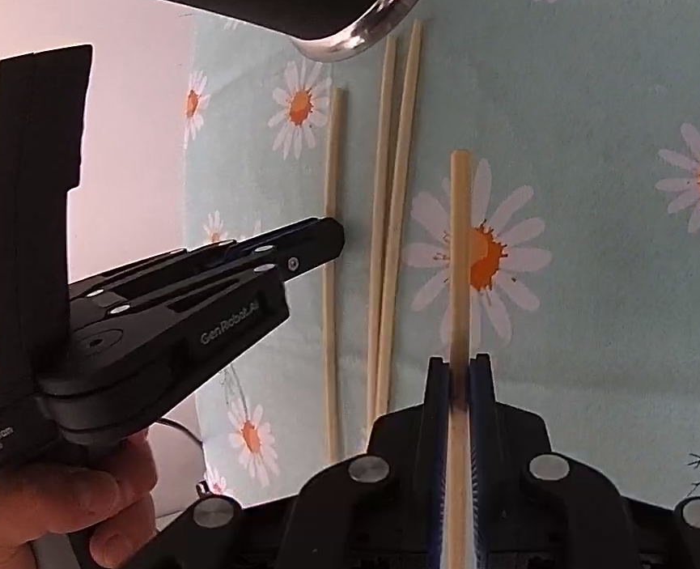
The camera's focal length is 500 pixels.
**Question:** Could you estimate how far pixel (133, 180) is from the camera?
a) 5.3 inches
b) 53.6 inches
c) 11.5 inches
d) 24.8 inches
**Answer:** b) 53.6 inches

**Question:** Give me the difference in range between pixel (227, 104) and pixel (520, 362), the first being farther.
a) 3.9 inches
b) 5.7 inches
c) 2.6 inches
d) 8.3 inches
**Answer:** b) 5.7 inches

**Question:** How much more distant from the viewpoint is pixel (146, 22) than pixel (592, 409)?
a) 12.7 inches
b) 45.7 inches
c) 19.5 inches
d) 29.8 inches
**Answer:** b) 45.7 inches

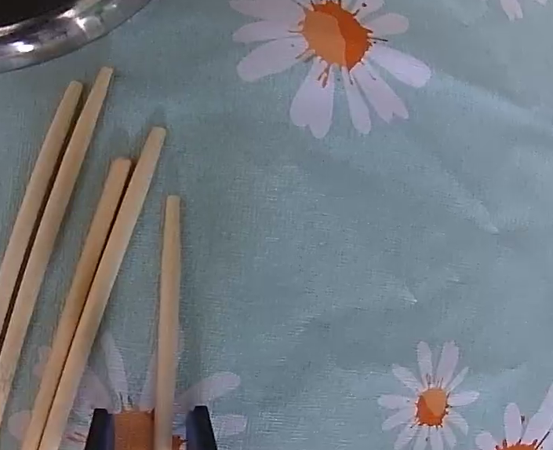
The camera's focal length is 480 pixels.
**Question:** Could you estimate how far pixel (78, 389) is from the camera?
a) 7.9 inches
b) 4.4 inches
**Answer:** b) 4.4 inches

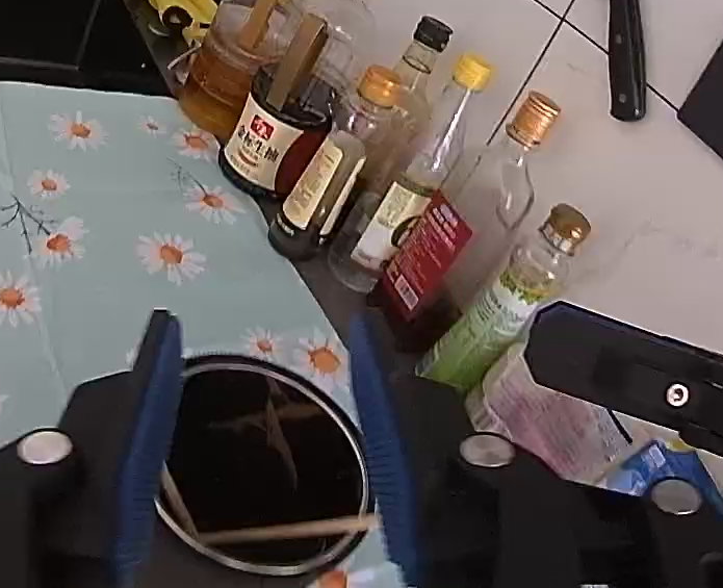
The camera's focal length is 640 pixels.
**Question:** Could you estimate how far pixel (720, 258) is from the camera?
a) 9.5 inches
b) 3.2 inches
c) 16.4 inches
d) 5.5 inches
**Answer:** c) 16.4 inches

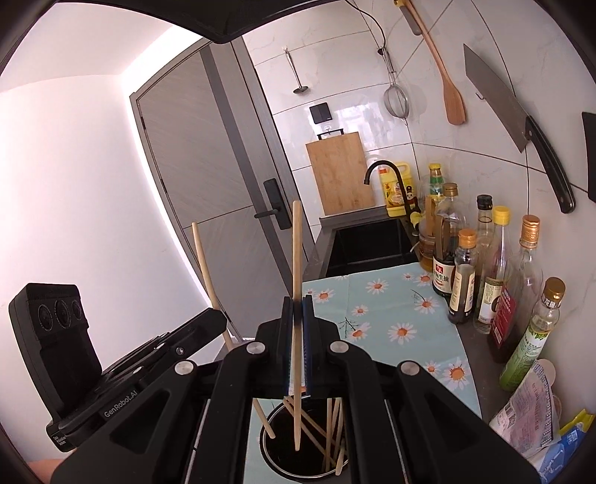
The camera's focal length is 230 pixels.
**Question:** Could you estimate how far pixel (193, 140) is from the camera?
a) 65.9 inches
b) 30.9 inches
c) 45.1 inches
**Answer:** c) 45.1 inches

